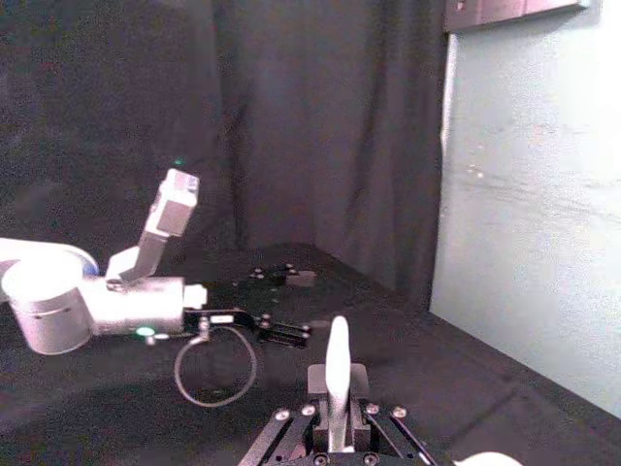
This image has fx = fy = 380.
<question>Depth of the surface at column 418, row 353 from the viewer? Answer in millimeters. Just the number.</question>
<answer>518</answer>
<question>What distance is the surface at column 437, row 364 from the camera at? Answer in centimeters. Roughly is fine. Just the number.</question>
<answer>50</answer>
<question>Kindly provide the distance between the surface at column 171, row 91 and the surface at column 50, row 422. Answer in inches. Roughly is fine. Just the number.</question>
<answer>23</answer>
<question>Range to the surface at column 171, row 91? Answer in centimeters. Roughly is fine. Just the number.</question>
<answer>73</answer>
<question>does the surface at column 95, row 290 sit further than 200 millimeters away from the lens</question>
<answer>yes</answer>
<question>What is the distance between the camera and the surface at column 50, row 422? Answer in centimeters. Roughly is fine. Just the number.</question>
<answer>41</answer>
